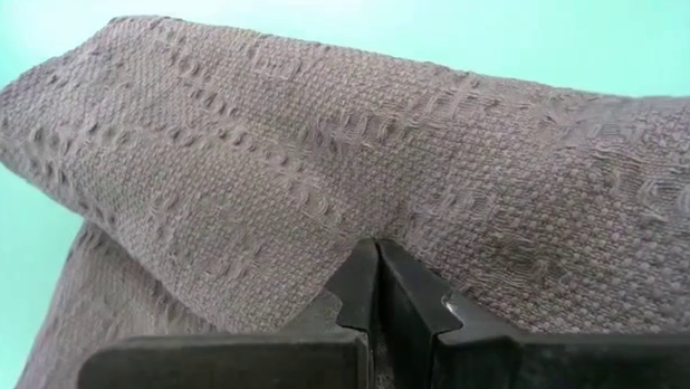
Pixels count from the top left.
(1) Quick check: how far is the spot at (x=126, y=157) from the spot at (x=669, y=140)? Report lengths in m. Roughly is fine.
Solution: 0.16
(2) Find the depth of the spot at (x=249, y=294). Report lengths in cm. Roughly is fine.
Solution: 11
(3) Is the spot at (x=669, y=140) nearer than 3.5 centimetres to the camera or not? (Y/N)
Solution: N
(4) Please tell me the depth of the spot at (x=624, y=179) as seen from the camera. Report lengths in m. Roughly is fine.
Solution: 0.09
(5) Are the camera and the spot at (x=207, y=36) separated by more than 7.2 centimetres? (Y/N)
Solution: Y
